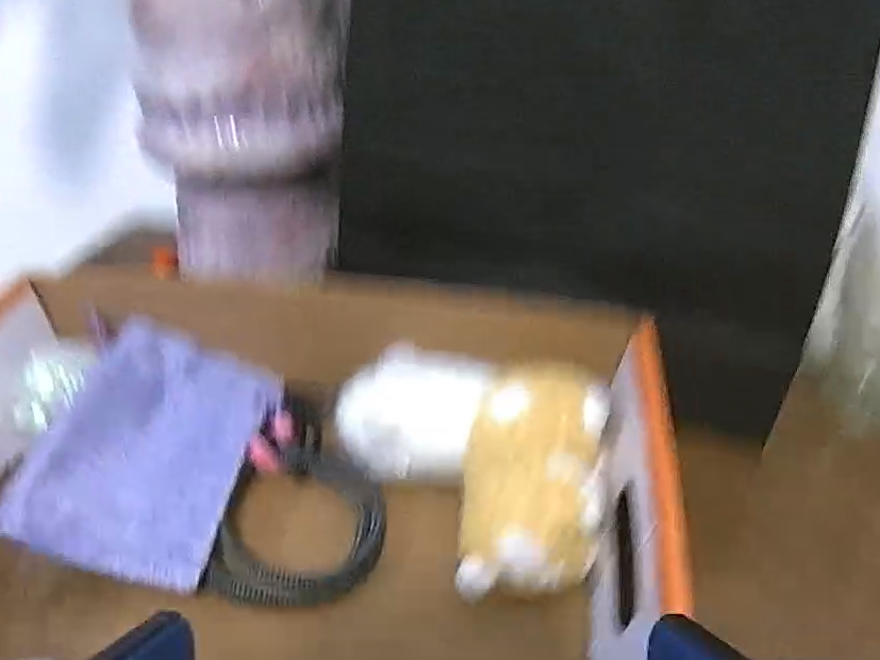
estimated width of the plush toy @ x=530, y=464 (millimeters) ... 56
